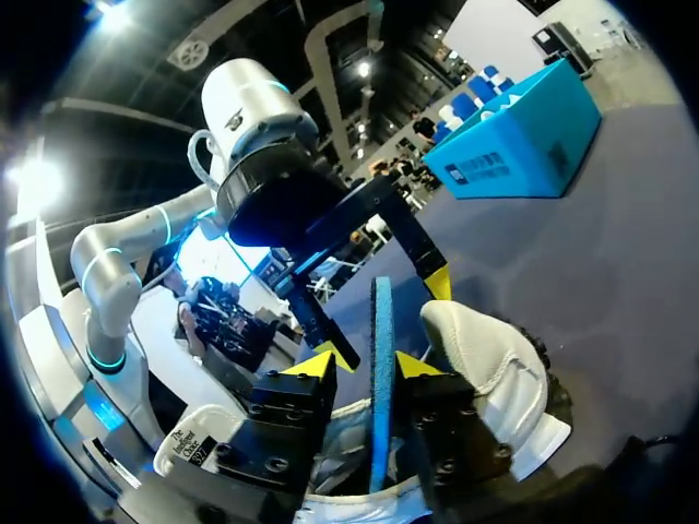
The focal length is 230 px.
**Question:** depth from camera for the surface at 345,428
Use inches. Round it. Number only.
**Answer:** 4

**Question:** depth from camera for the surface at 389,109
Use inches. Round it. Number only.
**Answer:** 228

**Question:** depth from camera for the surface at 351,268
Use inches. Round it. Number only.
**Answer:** 115

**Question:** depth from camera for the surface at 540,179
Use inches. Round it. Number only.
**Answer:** 9

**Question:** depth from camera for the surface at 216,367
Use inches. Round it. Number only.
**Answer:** 86

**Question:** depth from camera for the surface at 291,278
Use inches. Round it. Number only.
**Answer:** 7

